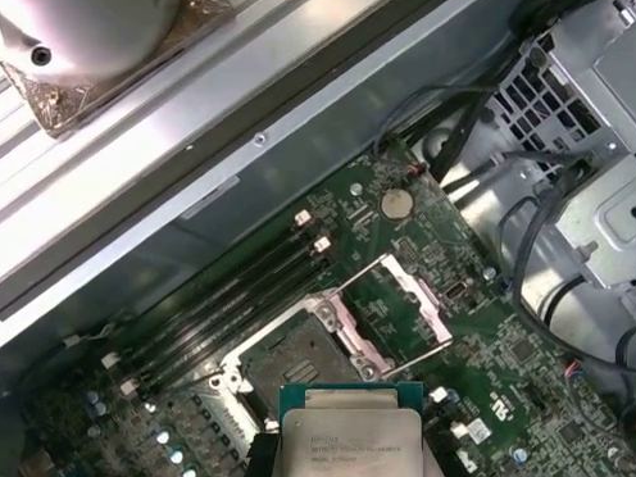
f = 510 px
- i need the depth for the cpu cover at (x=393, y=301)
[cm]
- Close to 32 cm.
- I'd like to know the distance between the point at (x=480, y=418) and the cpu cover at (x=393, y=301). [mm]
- About 91 mm.
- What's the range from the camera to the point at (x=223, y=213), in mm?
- Looks like 258 mm.
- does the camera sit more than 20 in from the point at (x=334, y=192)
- no
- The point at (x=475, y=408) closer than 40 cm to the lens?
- yes
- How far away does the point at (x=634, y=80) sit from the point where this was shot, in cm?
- Around 25 cm.
